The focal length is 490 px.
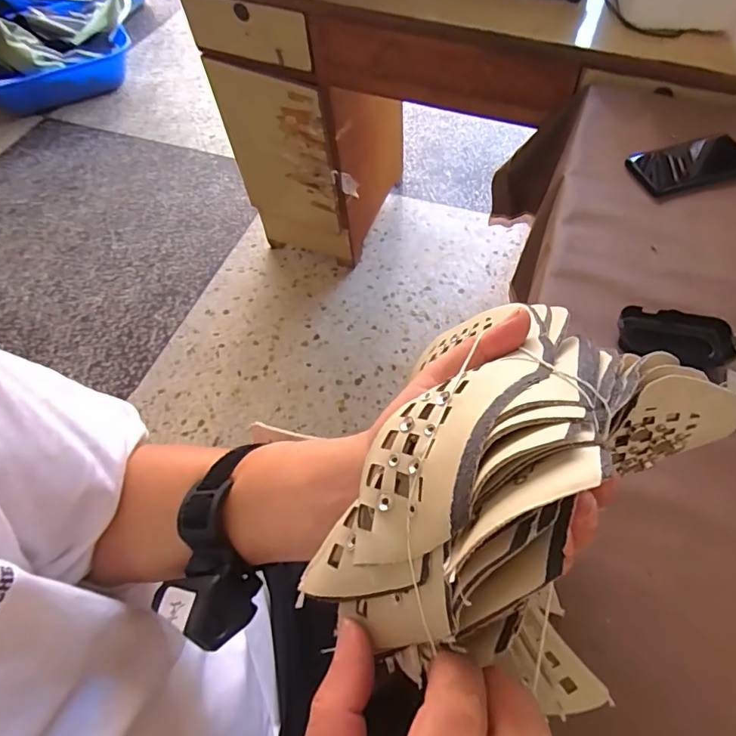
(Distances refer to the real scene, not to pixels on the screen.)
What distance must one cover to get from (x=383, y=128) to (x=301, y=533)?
1.266 m

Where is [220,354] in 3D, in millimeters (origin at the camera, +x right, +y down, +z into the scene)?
(-379, -46, 1349)

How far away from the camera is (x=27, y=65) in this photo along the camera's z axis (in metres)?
1.714

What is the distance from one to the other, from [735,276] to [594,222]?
6.63 inches

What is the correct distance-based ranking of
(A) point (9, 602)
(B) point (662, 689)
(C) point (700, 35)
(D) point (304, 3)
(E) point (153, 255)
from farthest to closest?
(E) point (153, 255) → (D) point (304, 3) → (C) point (700, 35) → (B) point (662, 689) → (A) point (9, 602)

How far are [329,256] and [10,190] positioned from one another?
1.112 metres

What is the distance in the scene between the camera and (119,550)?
364mm

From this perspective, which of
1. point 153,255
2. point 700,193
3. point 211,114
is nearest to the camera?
point 700,193

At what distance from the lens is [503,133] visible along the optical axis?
1.662m

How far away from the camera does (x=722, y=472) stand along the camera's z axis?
1.368ft

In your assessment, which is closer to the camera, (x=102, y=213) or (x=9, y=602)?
(x=9, y=602)

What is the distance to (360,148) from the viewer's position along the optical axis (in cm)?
136.8

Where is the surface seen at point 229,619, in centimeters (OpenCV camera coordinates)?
(-7.3, 13.4, 29.2)

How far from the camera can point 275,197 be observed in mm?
1295

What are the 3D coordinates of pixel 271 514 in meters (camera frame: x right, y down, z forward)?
(-0.053, 0.081, 0.298)

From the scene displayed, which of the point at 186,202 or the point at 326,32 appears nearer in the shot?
the point at 326,32

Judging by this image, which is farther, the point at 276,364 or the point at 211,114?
the point at 211,114

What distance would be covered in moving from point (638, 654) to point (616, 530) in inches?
3.38

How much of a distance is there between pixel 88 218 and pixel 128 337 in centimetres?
50.6

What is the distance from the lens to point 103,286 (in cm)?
147.1

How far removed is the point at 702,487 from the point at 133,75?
234.6 cm

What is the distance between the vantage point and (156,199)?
163.8 centimetres

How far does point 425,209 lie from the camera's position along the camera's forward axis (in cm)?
155.1
